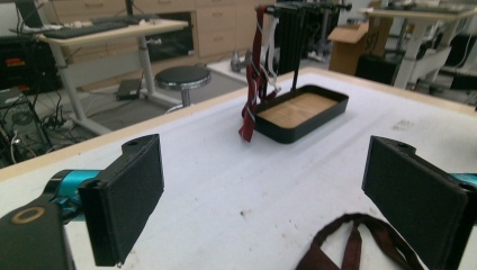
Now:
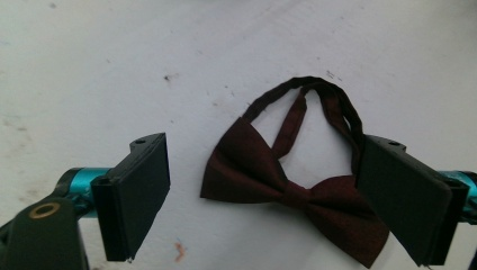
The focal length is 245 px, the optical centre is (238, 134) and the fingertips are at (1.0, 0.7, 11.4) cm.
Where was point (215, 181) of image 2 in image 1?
out of view
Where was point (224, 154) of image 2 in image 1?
out of view
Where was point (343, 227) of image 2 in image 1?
out of view
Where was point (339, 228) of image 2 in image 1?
out of view
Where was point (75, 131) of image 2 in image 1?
[173, 255]
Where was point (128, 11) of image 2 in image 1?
[209, 164]
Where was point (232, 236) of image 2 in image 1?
out of view
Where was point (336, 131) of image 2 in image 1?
[394, 261]
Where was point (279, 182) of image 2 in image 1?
out of view
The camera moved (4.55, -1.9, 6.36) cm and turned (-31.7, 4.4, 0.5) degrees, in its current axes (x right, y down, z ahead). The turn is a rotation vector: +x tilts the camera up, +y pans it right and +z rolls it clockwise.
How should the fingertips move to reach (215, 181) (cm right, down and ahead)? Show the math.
Match in image 1: out of view, so can't triangulate
Estimated depth: about 16.2 cm
Right of the camera = (x - centre x) * depth / focal length = (215 - 238) * 16.2 / 245 = -1.5 cm
Down from the camera = (y - centre y) * depth / focal length = (181 - 134) * 16.2 / 245 = 3.1 cm
Offset = (right, down, depth) - fingertips = (-1.5, 3.1, 16.2) - (1.0, 0.7, 11.4) = (-2.5, 2.4, 4.8) cm
If I closed now, would that point be between the fingertips? no
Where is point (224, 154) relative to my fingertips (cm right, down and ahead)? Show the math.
Match in image 1: out of view, so can't triangulate
Estimated depth: about 16.5 cm
Right of the camera = (x - centre x) * depth / focal length = (224 - 238) * 16.5 / 245 = -0.9 cm
Down from the camera = (y - centre y) * depth / focal length = (154 - 134) * 16.5 / 245 = 1.3 cm
Offset = (right, down, depth) - fingertips = (-0.9, 1.3, 16.5) - (1.0, 0.7, 11.4) = (-1.9, 0.6, 5.1) cm
If I closed now, would that point be between the fingertips? no
